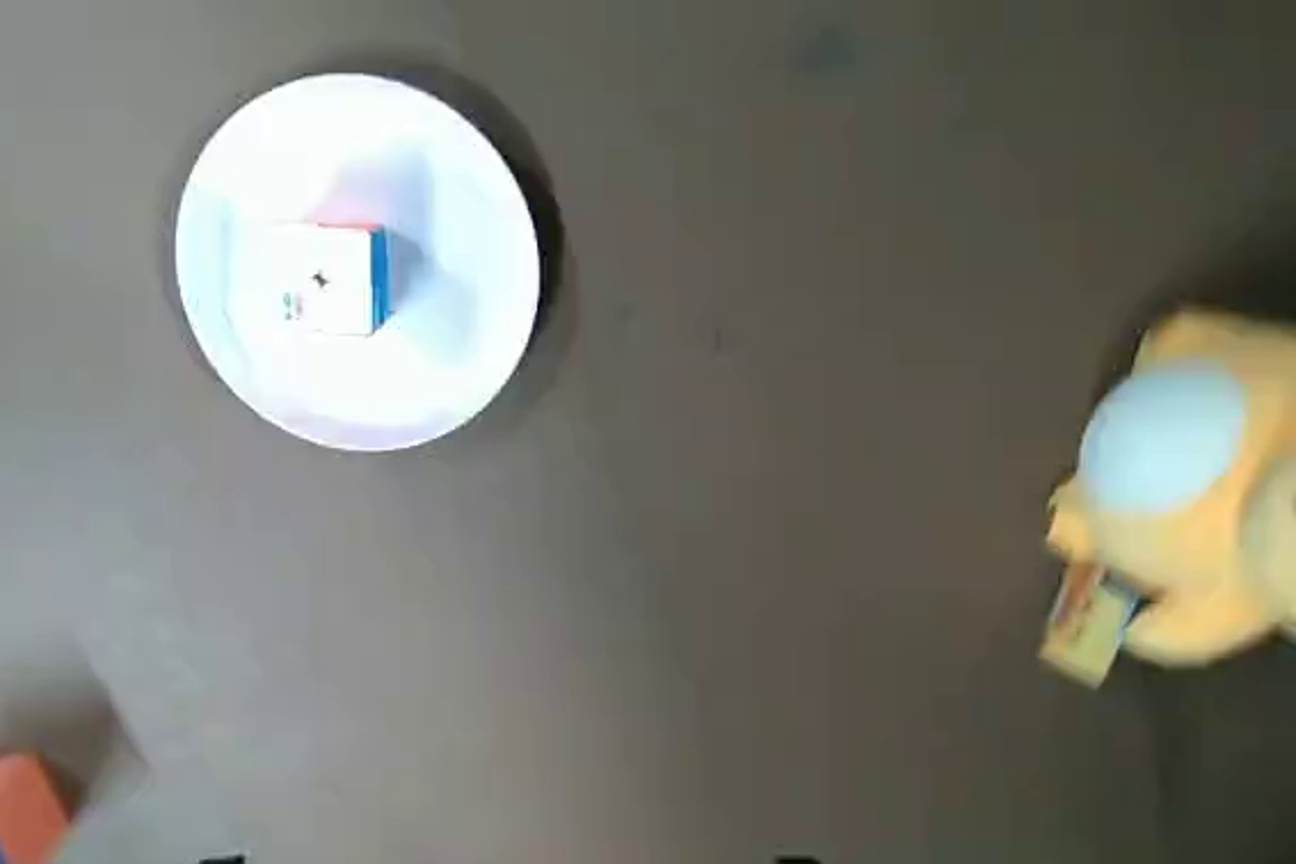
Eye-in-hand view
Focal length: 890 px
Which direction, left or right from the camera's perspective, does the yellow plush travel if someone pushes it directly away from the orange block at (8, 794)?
right
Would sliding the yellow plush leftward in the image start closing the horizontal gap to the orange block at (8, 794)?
yes
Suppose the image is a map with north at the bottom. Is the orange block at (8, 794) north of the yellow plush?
yes
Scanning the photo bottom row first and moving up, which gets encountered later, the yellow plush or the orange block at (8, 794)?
the yellow plush
